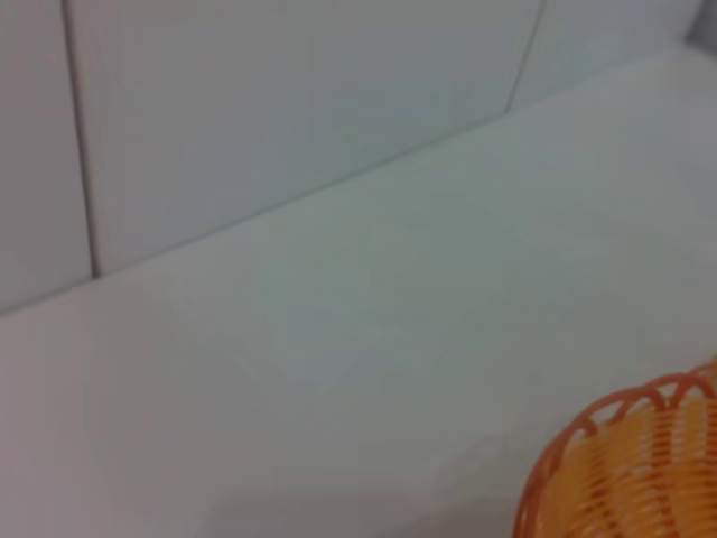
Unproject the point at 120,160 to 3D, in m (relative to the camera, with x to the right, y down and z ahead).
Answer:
(-0.119, -0.057, 0.354)

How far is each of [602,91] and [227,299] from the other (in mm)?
461

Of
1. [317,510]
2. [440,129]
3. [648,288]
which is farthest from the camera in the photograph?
[440,129]

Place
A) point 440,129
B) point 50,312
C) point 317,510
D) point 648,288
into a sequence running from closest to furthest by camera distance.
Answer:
point 317,510, point 50,312, point 648,288, point 440,129

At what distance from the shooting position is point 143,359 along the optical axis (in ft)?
1.209

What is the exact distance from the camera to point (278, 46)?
1.250 ft

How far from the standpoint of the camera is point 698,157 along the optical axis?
60.4 centimetres

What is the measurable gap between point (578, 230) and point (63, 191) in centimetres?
35.1

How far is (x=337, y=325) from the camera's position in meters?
0.405

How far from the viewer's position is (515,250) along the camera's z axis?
0.479m

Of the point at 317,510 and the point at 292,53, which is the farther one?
the point at 292,53

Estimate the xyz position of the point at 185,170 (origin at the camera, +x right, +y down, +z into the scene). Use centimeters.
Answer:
(-9.4, -5.8, 39.0)

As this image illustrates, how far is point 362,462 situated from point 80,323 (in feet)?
0.571

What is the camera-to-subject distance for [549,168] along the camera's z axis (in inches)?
22.10

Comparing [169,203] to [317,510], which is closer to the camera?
[317,510]

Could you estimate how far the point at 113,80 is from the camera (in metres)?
0.323

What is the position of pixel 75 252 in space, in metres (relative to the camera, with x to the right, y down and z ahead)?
(-0.150, -0.011, 0.375)

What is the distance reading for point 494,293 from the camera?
0.444 meters

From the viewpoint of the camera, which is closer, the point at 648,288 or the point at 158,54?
the point at 158,54

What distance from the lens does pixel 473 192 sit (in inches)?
20.61

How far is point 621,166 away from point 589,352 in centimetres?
22.9

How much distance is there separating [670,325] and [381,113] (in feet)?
0.782

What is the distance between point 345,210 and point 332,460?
8.00 inches
